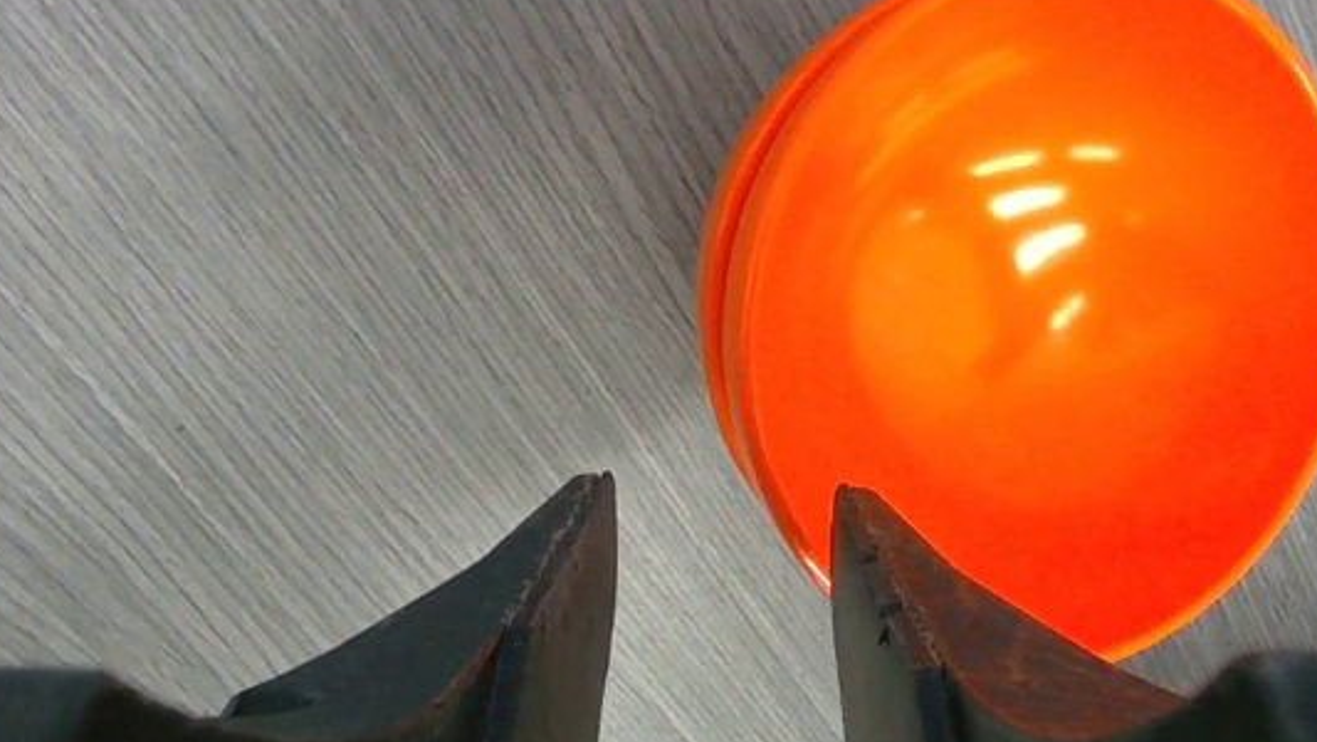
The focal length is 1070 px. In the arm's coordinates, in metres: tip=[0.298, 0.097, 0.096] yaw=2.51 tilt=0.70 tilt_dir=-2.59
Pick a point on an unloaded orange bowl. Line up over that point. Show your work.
Unloaded orange bowl: pixel (1031, 251)
Where the gripper would land: (603, 374)
Gap right in the picture ≈ 0.071 m
Gap up in the picture ≈ 0.028 m
Picture right, in the arm's axes = (cos(yaw), sin(yaw)) = (cos(2.51), sin(2.51)) = (-0.807, 0.590)
Picture up, in the arm's axes = (-sin(yaw), cos(yaw)) = (-0.590, -0.807)
Move = gap right × picture right + gap up × picture up = 0.071 × (-0.807, 0.590) + 0.028 × (-0.590, -0.807) = (-0.074, 0.019) m
New position = tip + move = (0.298, 0.097) + (-0.074, 0.019) = (0.224, 0.116) m
Length of the move = √((-0.074)² + 0.019²) = 0.076 m
Already lined up (within 0.02 m)? 0.076 ≥ 0.02, so no
